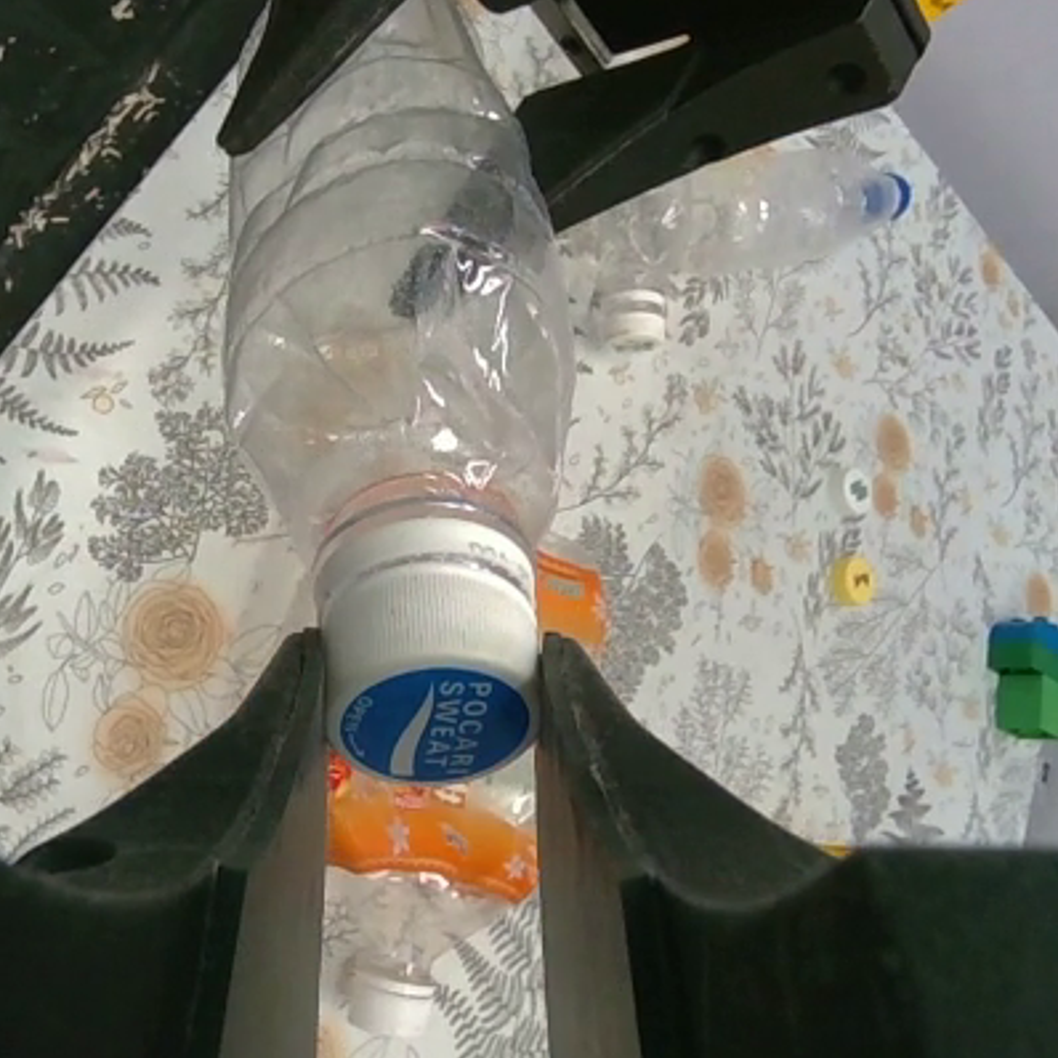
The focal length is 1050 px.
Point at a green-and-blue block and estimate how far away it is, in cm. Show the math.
Location: (1032, 687)
Edge pixels: (1032, 620), (1032, 737)
Apparent size = 737 - 620 = 117 px
Actual size ~ 7.9 cm
Depth = focal length * actual size / apparent size = 1050 * 7.9 / 117 = 70.9 cm
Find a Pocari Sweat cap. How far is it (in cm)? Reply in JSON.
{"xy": [431, 676], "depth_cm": 12.8}
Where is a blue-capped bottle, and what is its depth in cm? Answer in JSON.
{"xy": [758, 211], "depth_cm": 54.7}
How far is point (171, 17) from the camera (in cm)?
44.0
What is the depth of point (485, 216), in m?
0.179
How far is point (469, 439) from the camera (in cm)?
15.6
